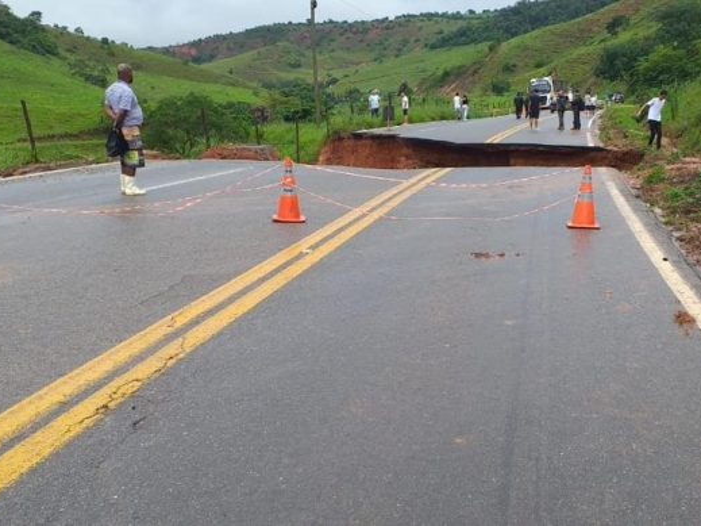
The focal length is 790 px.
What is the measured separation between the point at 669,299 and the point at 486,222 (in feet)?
11.4

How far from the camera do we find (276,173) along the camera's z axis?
1477 centimetres

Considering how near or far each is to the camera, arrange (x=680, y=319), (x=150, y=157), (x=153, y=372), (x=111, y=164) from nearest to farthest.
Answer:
1. (x=153, y=372)
2. (x=680, y=319)
3. (x=111, y=164)
4. (x=150, y=157)

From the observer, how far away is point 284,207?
887 centimetres

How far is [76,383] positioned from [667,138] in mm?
22970

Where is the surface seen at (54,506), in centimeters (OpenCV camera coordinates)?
(-105, 86, 287)

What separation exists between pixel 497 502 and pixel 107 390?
2.00m

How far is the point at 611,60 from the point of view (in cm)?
7821

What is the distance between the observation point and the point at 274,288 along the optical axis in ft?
19.2

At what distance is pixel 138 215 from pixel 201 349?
5.28 metres

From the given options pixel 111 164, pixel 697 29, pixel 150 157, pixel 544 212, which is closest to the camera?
pixel 544 212

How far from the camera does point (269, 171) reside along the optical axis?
1538 centimetres

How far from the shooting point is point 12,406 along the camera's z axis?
3697 mm

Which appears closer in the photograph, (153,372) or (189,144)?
(153,372)

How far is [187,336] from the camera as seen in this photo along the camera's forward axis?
4717mm

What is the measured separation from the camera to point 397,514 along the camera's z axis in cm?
280

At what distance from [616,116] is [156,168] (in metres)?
26.0

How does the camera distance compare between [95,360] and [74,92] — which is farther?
[74,92]

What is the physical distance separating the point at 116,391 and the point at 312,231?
4.52 meters

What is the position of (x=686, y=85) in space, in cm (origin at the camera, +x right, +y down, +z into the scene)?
(1485, -782, 3409)

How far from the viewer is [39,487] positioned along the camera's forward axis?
2985 millimetres

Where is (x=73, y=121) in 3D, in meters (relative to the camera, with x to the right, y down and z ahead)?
(-19.72, -10.13, 57.68)

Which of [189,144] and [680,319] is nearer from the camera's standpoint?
[680,319]
